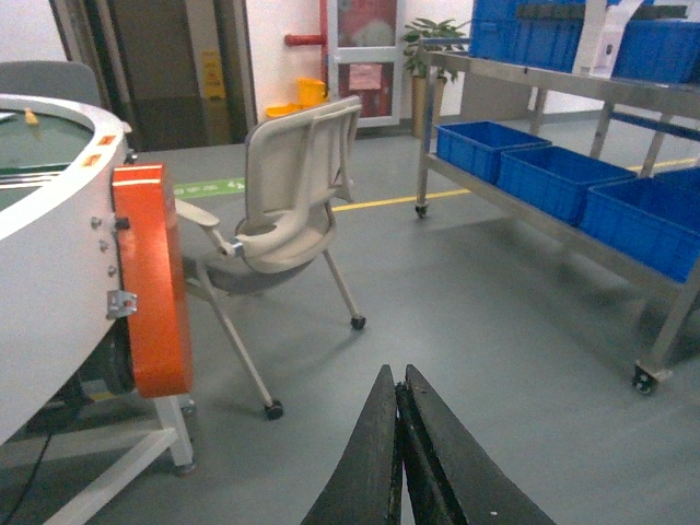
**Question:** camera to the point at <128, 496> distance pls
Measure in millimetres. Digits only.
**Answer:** 1124

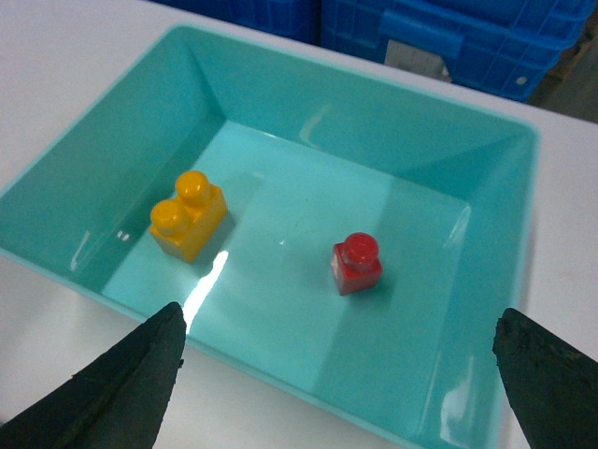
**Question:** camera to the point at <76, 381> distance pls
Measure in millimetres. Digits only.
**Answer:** 69

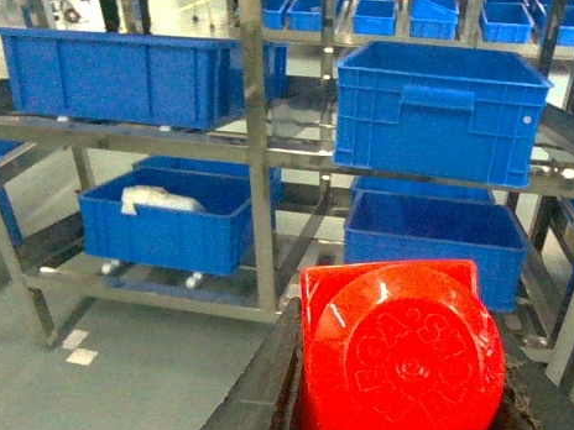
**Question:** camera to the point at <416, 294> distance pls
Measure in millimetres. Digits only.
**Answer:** 71

